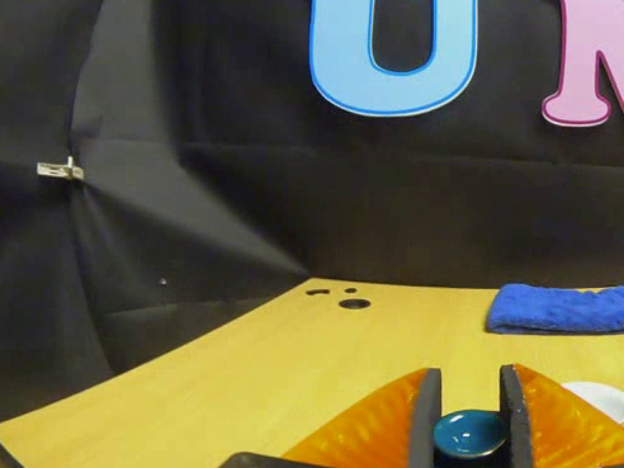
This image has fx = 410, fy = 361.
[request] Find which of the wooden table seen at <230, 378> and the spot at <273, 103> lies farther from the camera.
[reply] The spot at <273, 103>.
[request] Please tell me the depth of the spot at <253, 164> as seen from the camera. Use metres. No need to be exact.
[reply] About 0.76 metres.
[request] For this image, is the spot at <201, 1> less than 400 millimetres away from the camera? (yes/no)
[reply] No.
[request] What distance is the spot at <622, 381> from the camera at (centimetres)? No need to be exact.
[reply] About 31 centimetres.
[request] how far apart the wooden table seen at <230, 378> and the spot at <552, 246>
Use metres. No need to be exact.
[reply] About 0.57 metres.
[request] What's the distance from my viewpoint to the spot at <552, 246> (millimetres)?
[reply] About 613 millimetres.
